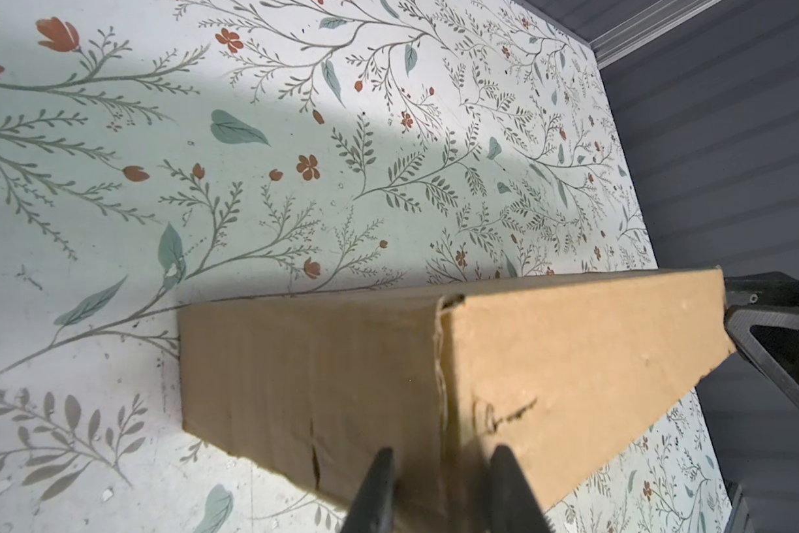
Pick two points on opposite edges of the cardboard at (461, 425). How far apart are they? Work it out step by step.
Actual size ≈ 17.8 cm
Opposite edges: (212, 444), (667, 410)
Size in the image = √((667 - 212)² + (444 - 410)²) = 456 px
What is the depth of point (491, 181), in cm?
42.4
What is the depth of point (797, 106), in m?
0.646
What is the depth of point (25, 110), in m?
0.182
